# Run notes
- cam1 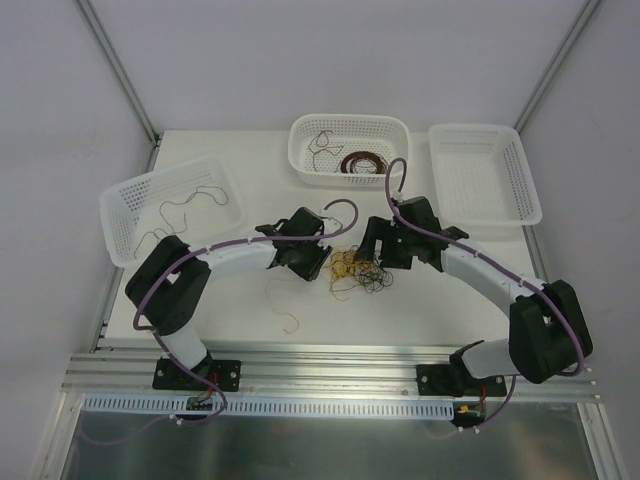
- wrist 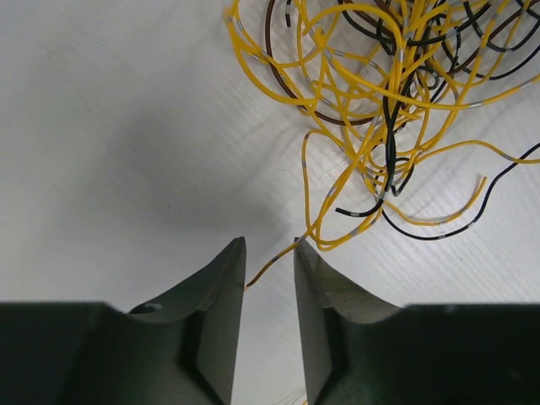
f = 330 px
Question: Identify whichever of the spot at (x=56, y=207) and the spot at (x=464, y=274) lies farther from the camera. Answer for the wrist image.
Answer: spot at (x=464, y=274)

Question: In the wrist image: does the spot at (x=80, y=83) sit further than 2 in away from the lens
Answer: yep

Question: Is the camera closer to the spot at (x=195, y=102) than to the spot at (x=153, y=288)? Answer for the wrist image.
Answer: yep

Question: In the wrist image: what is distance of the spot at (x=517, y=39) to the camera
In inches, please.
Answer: 5.2

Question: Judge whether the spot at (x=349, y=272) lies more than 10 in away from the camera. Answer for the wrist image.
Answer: nope

